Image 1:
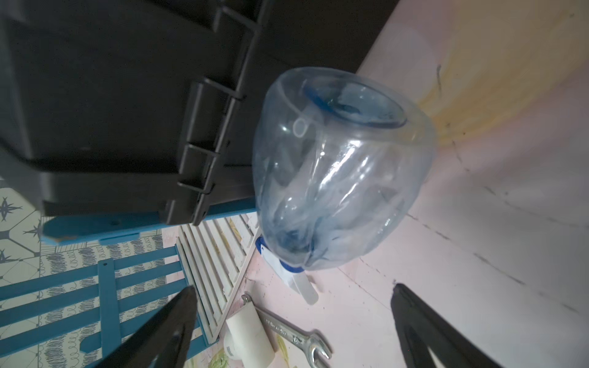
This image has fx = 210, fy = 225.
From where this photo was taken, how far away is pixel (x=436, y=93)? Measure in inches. 4.8
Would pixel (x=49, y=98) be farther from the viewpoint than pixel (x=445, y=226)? No.
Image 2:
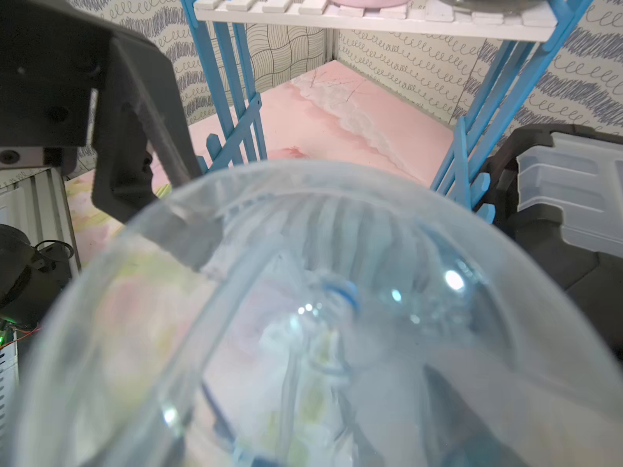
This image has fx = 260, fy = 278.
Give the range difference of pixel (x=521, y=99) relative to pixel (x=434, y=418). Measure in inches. 2.2
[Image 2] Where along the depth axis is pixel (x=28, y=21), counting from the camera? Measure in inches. 2.7
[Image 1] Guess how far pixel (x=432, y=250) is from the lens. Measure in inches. 5.0
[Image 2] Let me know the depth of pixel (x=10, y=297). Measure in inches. 11.7
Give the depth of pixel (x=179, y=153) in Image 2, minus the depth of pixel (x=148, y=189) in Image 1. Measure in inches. -1.1
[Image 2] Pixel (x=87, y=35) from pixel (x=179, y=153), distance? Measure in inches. 1.9
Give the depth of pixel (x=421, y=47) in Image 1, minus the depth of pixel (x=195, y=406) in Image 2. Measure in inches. 2.2
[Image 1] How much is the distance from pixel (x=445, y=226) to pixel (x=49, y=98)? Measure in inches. 7.6
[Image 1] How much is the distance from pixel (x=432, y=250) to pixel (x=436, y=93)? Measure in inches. 3.5
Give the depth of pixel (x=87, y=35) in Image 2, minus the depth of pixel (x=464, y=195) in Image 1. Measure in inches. -1.3
